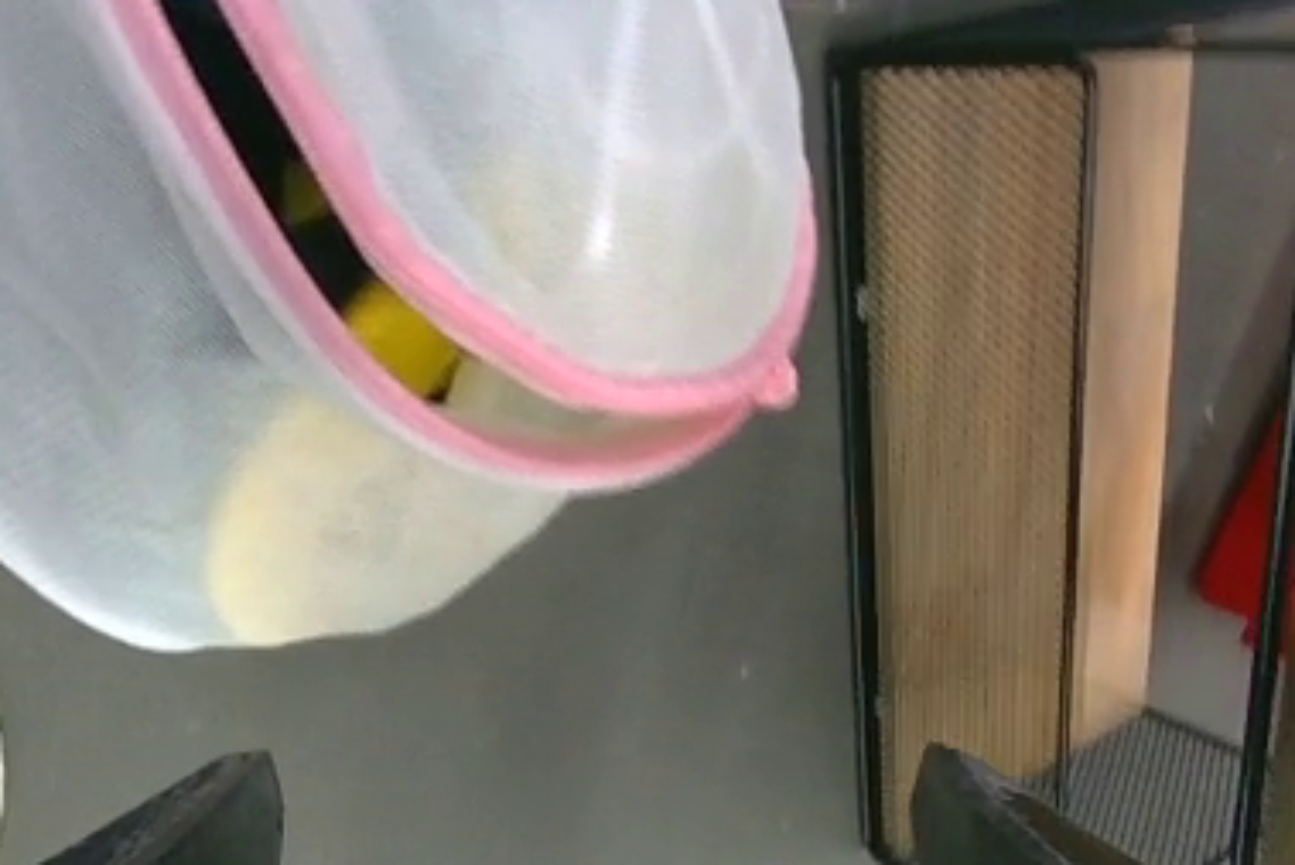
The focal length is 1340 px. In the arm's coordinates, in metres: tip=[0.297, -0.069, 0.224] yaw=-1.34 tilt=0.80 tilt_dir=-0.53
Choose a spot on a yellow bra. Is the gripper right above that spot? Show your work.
Yellow bra: pixel (394, 329)
Where the gripper would land: (231, 556)
Error right in the picture ≈ 0.015 m
Error up in the picture ≈ 0.043 m
Picture right, in the arm's axes = (cos(yaw), sin(yaw)) = (cos(-1.34), sin(-1.34)) = (0.229, -0.973)
Picture up, in the arm's axes = (-sin(yaw), cos(yaw)) = (0.973, 0.229)
Move = error right * picture right + error up * picture up = 0.015 * (0.229, -0.973) + 0.043 * (0.973, 0.229) = (0.045, -0.005) m
Goal = tip + move = (0.297, -0.069) + (0.045, -0.005) = (0.342, -0.074) m
Length of the move = sqrt(0.045^2 + (-0.005)^2) = 0.045 m
Lined up (within 0.02 m)? 0.045 >= 0.02, so no
